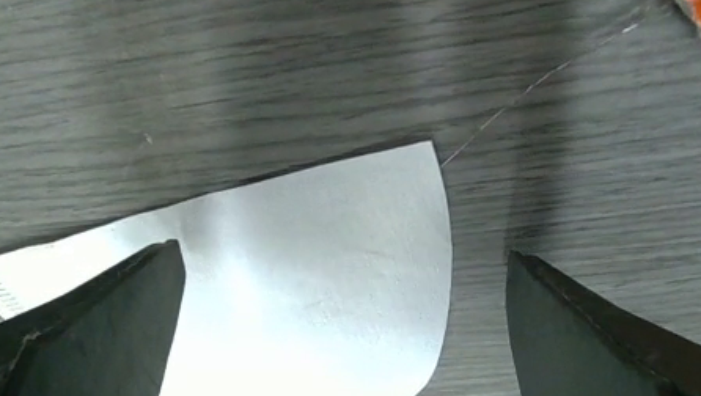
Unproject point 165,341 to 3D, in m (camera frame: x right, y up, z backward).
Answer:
(-0.038, -0.030, -0.141)

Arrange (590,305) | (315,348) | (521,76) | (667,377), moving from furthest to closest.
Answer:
(315,348) → (521,76) → (590,305) → (667,377)

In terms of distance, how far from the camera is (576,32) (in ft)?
0.407

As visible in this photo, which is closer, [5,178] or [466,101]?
[466,101]

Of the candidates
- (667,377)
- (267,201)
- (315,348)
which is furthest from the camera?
(315,348)

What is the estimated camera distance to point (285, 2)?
0.126 metres

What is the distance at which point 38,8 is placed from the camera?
13.1cm

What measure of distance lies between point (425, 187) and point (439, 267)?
2.2 cm

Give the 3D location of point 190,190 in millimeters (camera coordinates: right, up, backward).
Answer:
(-35, 2, -151)

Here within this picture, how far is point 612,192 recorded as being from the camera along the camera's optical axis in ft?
0.464

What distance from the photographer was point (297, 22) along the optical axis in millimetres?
128

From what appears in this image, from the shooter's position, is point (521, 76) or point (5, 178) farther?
point (5, 178)

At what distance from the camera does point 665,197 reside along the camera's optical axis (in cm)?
14.1

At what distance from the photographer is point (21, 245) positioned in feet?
0.539

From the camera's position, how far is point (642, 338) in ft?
0.310

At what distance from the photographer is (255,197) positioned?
15.0 centimetres

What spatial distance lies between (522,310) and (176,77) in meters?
0.084

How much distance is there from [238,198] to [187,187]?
1.1 centimetres

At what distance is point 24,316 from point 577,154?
105 millimetres

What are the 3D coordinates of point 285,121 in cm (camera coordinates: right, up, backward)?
(-1.3, 1.6, -14.0)

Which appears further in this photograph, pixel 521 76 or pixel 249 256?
pixel 249 256

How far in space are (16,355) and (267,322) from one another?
0.088 metres

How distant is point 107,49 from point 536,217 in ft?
0.313
